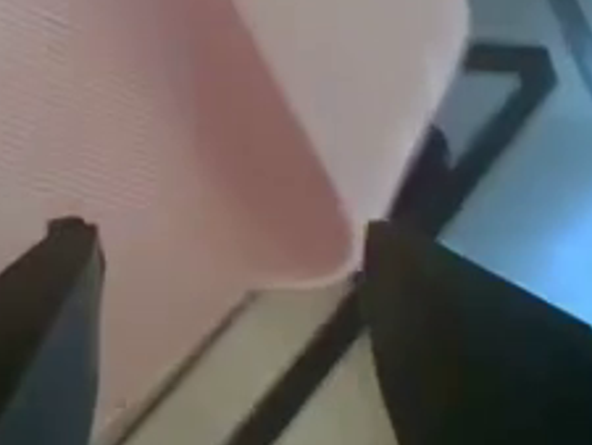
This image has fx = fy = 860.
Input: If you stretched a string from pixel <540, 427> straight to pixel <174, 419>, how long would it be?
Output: 328 mm
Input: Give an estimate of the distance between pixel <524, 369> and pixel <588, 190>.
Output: 2039 mm
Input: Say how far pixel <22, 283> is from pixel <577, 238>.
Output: 2041 mm
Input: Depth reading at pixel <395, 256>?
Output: 98 mm
